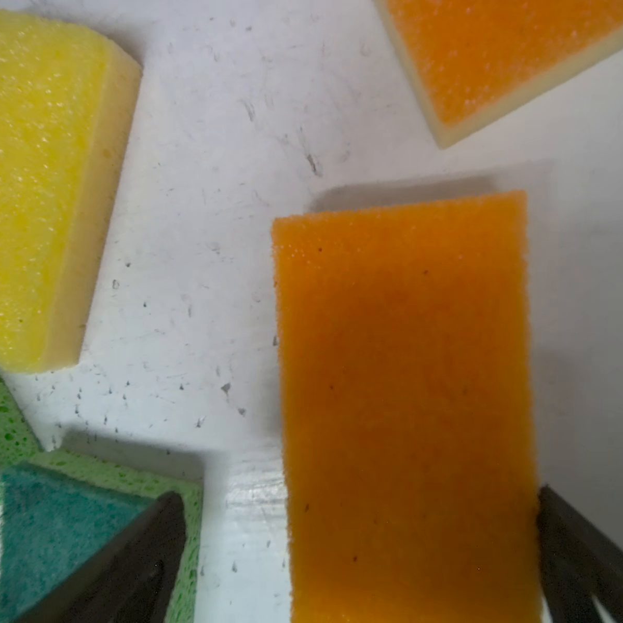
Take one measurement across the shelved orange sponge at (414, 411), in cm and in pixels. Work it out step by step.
True size ≈ 6.5 cm
Opposite edges: (283, 417), (530, 407)
Apparent size = √((530 - 283)² + (417 - 407)²) = 247 px
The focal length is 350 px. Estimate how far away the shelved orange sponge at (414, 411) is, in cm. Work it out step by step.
Depth = focal length × true size / apparent size = 350 × 6.5 / 247 = 9.2 cm
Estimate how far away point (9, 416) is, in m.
0.145
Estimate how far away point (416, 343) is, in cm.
9.4
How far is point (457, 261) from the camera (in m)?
0.092
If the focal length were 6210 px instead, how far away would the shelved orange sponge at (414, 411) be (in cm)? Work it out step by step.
Depth = focal length × true size / apparent size = 6210 × 6.5 / 247 = 163.4 cm
